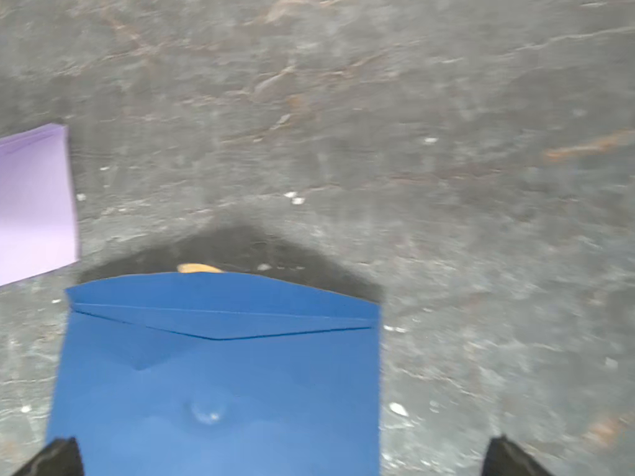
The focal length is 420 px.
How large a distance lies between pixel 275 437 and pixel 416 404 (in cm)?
9.1

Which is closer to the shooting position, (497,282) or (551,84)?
(497,282)

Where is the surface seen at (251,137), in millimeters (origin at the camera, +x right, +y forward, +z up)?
(-53, 317, 73)

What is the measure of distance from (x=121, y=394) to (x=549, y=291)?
11.43 inches

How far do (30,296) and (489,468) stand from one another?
31.2 cm

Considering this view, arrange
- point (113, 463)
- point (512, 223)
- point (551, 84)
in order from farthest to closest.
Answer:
point (551, 84) → point (512, 223) → point (113, 463)

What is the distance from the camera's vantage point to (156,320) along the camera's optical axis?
0.284 meters

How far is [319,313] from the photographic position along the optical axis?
28.5 cm

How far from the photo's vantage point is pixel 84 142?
317 millimetres

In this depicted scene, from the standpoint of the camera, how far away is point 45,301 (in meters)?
0.288

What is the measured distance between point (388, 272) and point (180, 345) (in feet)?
0.489

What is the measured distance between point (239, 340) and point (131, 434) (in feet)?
0.291

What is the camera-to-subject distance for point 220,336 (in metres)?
0.282

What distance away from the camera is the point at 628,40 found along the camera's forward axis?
1.094 feet

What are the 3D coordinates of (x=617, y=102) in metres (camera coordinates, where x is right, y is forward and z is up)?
(0.219, 0.321, 0.094)

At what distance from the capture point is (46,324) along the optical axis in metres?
0.284

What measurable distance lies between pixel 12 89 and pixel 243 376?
295 mm

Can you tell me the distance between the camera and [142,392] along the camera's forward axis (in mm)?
274

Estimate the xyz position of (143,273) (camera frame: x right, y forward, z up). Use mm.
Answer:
(-126, 292, -24)

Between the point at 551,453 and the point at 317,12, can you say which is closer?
the point at 551,453

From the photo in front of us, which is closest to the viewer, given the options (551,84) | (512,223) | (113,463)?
(113,463)

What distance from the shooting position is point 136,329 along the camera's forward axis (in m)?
0.283
